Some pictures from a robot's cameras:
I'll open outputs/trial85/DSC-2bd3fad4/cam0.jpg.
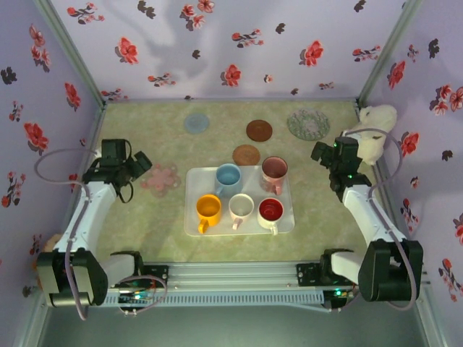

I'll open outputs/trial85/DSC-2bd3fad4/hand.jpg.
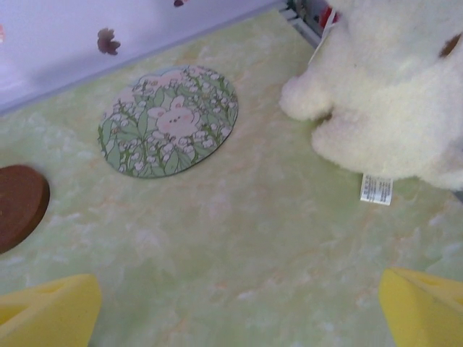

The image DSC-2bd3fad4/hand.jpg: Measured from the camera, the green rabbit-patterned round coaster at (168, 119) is 35 cm away.
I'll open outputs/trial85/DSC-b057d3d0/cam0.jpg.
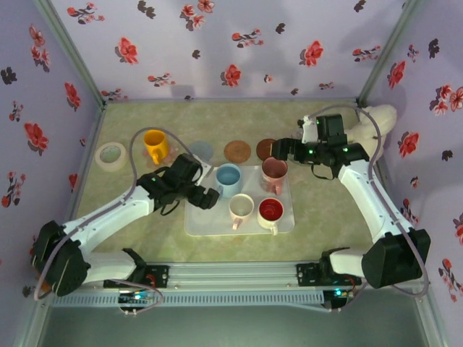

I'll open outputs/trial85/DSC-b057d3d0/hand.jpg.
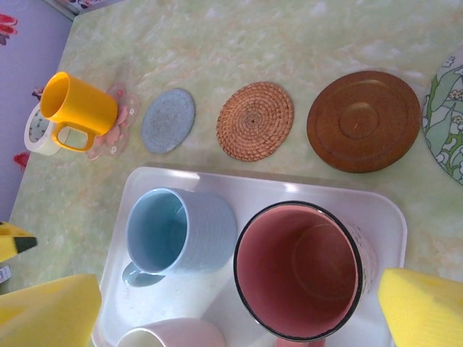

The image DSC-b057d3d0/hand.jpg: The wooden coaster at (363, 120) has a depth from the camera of 29 cm.
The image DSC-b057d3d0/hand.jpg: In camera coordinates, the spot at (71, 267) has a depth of 49 cm.
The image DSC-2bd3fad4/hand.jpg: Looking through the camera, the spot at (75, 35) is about 40 cm away.
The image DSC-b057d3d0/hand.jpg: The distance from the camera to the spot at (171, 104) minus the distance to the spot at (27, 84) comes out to -25 cm.
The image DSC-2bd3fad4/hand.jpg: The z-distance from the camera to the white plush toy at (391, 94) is 20 cm.
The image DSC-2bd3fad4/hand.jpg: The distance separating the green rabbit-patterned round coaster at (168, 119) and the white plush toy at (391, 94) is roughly 25 cm.
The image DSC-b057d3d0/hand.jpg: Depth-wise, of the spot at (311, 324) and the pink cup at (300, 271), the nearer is the spot at (311, 324).
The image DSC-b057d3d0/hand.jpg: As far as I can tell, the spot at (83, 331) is 9 cm from the camera.
